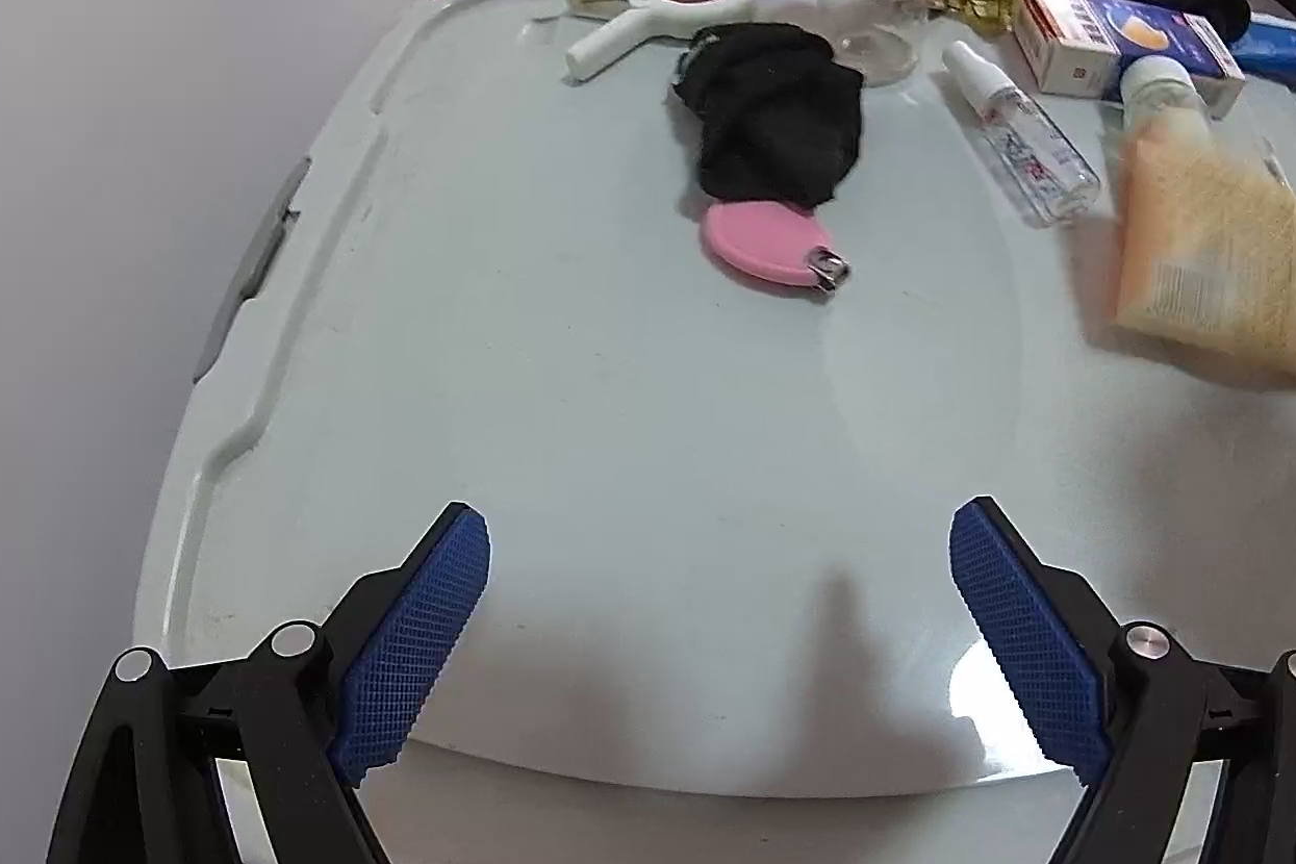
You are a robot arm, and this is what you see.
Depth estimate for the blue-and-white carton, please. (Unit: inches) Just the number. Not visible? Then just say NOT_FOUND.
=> 8.6
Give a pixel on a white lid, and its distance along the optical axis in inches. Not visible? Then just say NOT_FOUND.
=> 532,416, 7.2 inches
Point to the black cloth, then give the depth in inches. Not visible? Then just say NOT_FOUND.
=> 782,115, 8.0 inches
